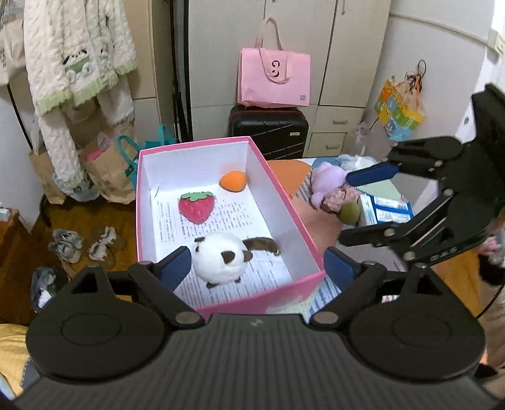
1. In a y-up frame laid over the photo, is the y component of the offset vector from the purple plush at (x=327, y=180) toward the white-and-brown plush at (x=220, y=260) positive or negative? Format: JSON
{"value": "negative"}
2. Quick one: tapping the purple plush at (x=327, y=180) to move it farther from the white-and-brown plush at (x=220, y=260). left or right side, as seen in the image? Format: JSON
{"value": "left"}
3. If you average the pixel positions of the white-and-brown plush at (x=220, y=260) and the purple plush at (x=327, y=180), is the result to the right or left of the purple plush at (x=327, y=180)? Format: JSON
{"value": "left"}
